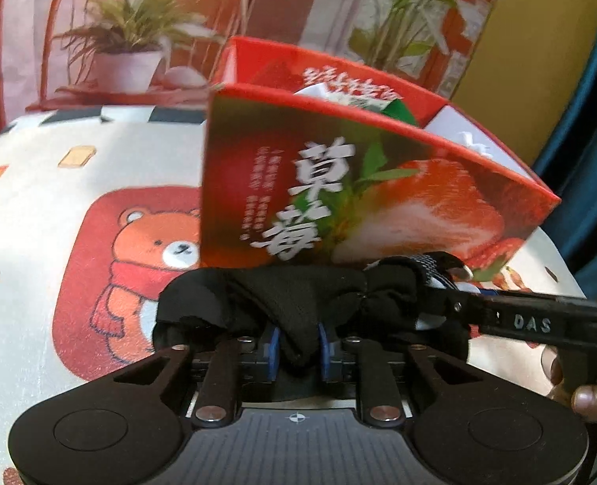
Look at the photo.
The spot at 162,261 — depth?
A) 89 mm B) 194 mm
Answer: B) 194 mm
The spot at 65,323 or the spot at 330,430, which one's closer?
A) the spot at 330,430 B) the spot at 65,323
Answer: A) the spot at 330,430
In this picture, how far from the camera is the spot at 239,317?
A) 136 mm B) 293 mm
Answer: A) 136 mm
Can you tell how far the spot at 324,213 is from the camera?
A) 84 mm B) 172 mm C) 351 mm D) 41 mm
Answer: B) 172 mm
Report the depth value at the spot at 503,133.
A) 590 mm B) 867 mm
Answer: A) 590 mm
